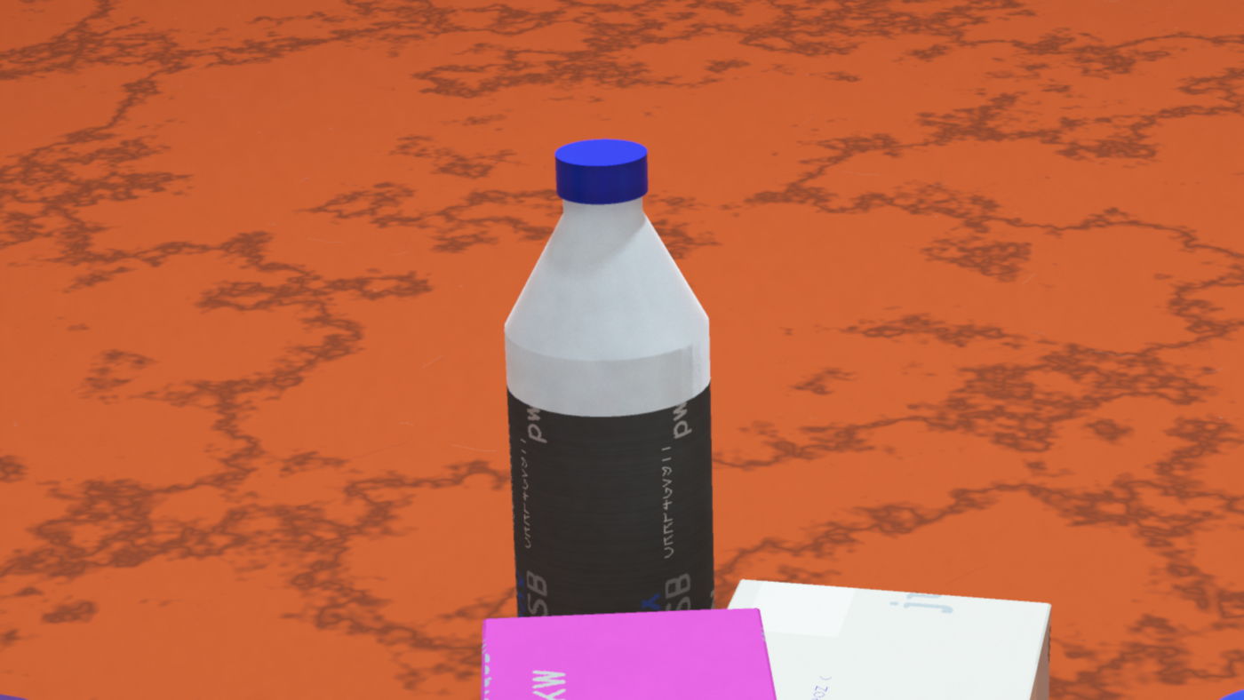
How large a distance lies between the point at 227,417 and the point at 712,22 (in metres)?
0.717

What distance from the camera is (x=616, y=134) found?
1.627 m

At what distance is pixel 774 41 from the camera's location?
5.958ft

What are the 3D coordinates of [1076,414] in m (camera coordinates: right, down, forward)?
(0.195, 0.028, 1.209)

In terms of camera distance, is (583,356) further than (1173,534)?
No

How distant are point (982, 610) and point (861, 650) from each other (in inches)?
1.87

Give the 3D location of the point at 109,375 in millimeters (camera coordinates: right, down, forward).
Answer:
(-233, 12, 1286)

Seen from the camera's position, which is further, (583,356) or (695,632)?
(583,356)

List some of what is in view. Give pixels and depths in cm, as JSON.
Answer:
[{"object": "bottle", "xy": [609, 407], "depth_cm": 91.0}]

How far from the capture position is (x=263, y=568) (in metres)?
1.087

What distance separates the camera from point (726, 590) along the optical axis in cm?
105.7

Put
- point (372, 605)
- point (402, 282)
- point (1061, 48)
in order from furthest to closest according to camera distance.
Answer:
point (1061, 48), point (402, 282), point (372, 605)

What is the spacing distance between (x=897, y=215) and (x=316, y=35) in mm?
541

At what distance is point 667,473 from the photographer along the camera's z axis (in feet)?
3.033

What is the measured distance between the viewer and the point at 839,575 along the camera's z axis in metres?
1.066

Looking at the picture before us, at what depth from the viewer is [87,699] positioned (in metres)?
0.989

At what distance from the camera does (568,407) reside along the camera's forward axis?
91.3 cm

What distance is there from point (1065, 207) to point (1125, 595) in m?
0.467
